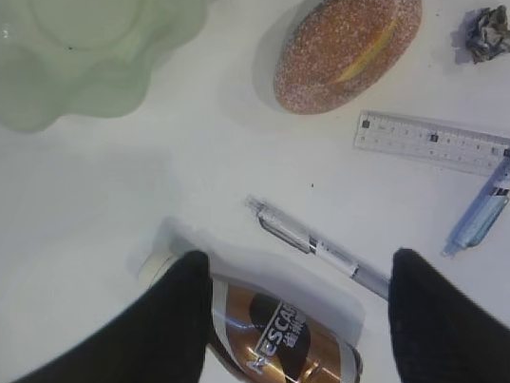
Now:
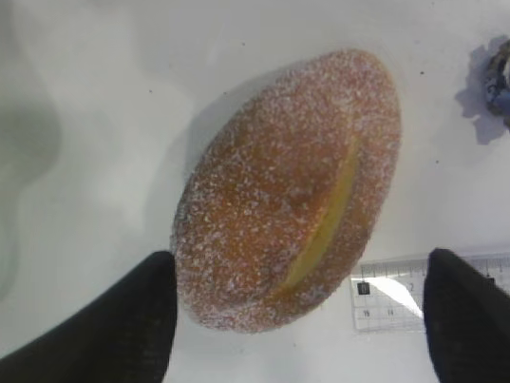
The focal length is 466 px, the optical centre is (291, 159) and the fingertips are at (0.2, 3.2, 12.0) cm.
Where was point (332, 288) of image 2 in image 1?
[363, 83]
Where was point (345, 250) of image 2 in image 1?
[375, 67]
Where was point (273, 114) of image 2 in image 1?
out of view
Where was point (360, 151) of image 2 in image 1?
[397, 24]
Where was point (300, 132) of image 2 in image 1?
[373, 2]
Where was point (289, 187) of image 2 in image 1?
[360, 25]
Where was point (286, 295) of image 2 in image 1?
[337, 83]
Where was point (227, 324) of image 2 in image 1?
[296, 100]
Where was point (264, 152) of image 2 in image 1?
[354, 6]
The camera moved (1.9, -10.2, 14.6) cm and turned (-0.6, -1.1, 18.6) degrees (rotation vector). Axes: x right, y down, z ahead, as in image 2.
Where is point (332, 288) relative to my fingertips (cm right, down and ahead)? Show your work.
Match in image 1: (363, 83)
Lens distortion: small
Corrected for the turn = (363, 83) rotated by (0.6, 1.1, -18.6) degrees = (343, 57)
Shift in y = 57 - 288 = -231 px
Pixels from centre = 57 - 159 = -102 px
Depth = (focal length * move down - pixels from centre * move ahead) / shift = (466 * (-10.2) - (-102) * 14.6) / (-231) = (-4753.2 - (-1489.2)) / (-231) = -3264 / (-231) = 14.1 cm
Right of the camera = (x - centre x) * depth / focal length = (332 - 291) * 14.1 / 466 = 1.2 cm
Down from the camera = (y - centre y) * depth / focal length = (288 - 159) * 14.1 / 466 = 3.9 cm
Offset = (right, down, depth) - fingertips = (1.2, 3.9, 14.1) - (0.2, 3.2, 12.0) = (1.0, 0.7, 2.1) cm
Between the fingers? no
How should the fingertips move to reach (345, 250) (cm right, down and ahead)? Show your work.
Match in image 1: (375, 67)
Lens distortion: small
Corrected for the turn = (375, 67) rotated by (0.6, 1.1, -18.6) degrees = (350, 38)
Shift in y = 38 - 250 = -212 px
Pixels from centre = 38 - 159 = -121 px
Depth = (focal length * move down - pixels from centre * move ahead) / shift = (466 * (-10.2) - (-121) * 14.6) / (-212) = (-4753.2 - (-1766.6)) / (-212) = -2986.6 / (-212) = 14.1 cm
Right of the camera = (x - centre x) * depth / focal length = (345 - 291) * 14.1 / 466 = 1.6 cm
Down from the camera = (y - centre y) * depth / focal length = (250 - 159) * 14.1 / 466 = 2.8 cm
Offset = (right, down, depth) - fingertips = (1.6, 2.8, 14.1) - (0.2, 3.2, 12.0) = (1.4, -0.4, 2.1) cm
Between the fingers? no
